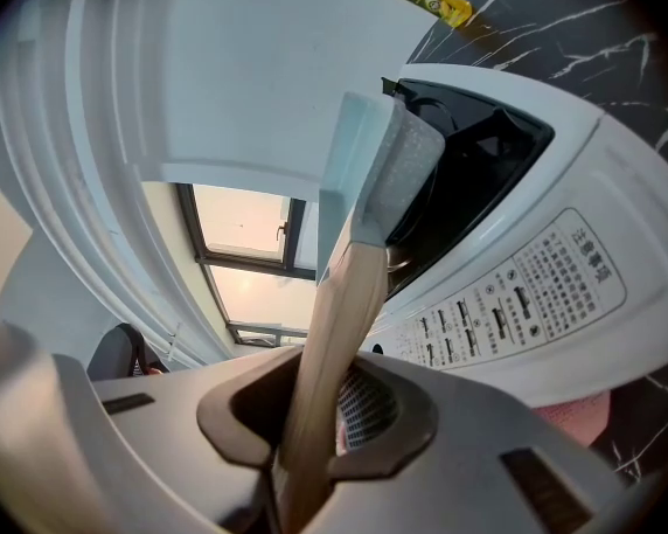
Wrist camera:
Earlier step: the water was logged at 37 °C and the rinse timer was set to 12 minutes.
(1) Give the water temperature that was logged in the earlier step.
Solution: The water temperature was logged at 37 °C.
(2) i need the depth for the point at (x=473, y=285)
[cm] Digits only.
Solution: 8.0
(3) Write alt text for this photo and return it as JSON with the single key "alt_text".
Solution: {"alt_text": "Wide-angle view from a gripper holding a light wooden piece beside a white appliance with a labelled control panel, with a dark-framed window behind."}
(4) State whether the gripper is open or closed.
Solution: The gripper is closed around a light wooden piece.
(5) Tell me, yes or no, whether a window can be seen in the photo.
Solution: Yes, a dark-framed window can be seen.
